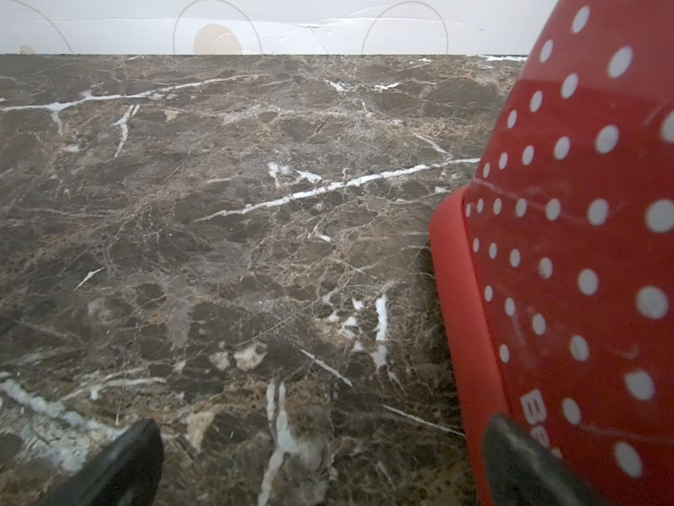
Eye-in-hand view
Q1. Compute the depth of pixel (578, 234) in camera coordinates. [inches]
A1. around 3.8 in

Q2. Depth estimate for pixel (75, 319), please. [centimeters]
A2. around 17.3 cm

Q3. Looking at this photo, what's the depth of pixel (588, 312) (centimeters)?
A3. around 9.1 cm

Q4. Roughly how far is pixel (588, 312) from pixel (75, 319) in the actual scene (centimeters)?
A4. around 22.6 cm

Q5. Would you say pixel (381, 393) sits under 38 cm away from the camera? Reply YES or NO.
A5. YES

